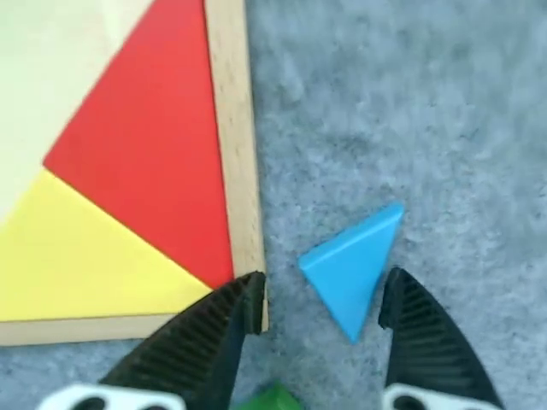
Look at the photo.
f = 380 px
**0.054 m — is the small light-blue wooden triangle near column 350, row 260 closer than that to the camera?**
no

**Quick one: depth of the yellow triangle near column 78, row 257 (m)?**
0.117 m

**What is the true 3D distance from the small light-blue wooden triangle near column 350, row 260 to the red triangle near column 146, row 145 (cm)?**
6.7 cm

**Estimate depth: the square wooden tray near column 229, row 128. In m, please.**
0.102 m

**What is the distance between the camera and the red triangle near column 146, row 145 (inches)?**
4.2 in

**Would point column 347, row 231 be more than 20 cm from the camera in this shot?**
no

